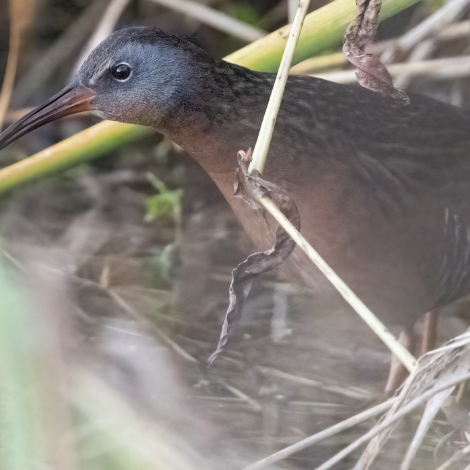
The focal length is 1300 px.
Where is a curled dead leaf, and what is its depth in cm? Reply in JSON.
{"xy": [259, 258], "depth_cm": 34.8}
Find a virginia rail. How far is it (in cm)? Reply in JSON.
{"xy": [336, 161], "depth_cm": 42.9}
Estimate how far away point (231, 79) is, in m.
0.42
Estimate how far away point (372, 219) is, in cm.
43.0
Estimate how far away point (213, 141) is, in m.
0.42
